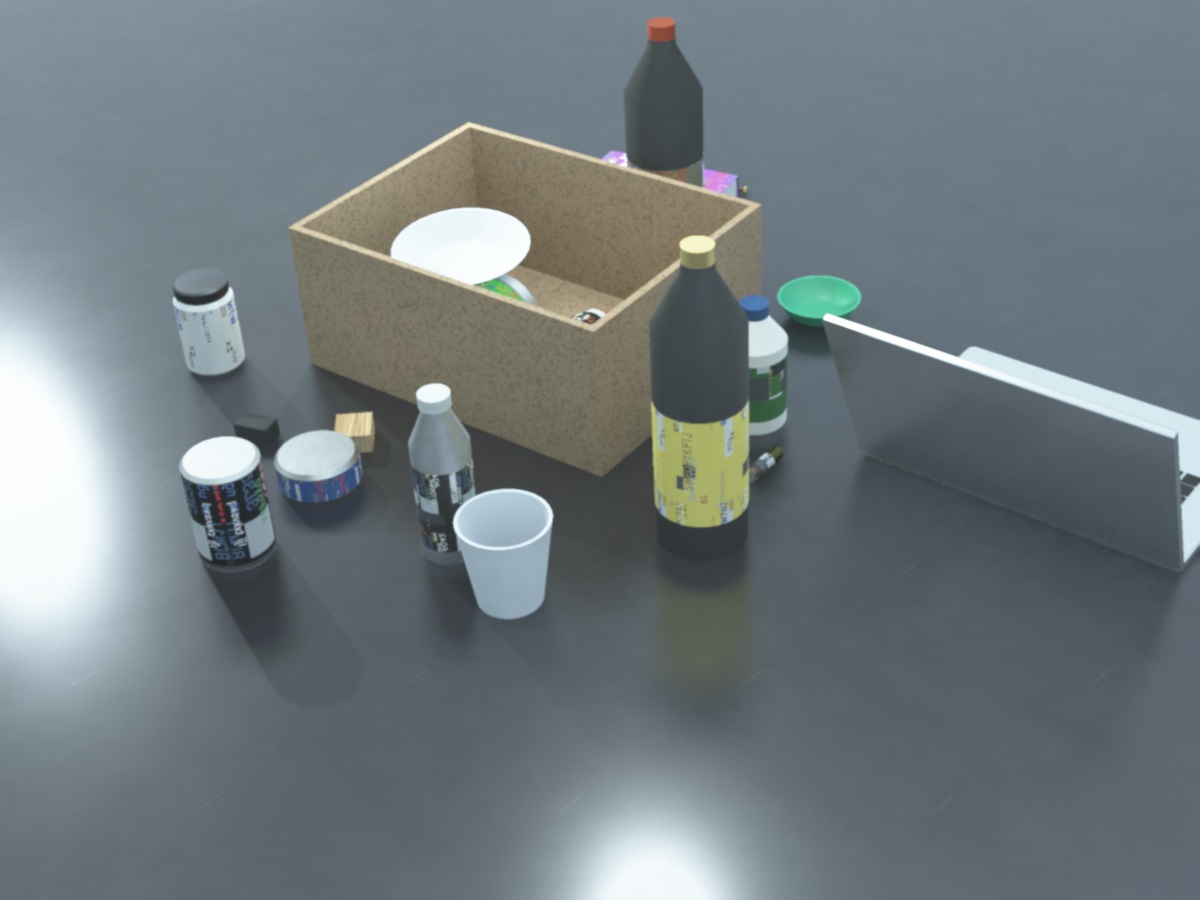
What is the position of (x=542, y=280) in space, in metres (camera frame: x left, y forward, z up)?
(0.068, 2.090, 0.200)

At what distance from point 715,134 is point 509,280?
0.61 meters

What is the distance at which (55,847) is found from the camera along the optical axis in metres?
1.40

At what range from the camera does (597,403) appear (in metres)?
1.72

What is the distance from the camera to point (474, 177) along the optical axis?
2093 mm

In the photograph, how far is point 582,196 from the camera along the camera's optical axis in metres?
2.00

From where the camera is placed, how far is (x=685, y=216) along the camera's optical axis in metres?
1.93

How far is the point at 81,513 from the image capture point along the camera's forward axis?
176.0 centimetres

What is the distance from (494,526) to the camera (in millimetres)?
1619

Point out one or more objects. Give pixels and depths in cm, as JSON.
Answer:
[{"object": "jar", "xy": [208, 322], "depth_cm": 191.2}, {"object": "block", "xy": [357, 429], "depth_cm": 182.1}]

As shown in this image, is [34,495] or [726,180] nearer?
[34,495]

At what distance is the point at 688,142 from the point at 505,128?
0.55 meters

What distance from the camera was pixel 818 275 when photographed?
6.810ft

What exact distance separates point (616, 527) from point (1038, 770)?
47.6 cm

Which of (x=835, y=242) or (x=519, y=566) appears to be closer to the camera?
(x=519, y=566)

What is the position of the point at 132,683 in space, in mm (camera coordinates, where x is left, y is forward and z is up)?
(410, 1552, -205)

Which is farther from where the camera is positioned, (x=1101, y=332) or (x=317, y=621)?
(x=1101, y=332)

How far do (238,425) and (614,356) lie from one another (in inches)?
16.30
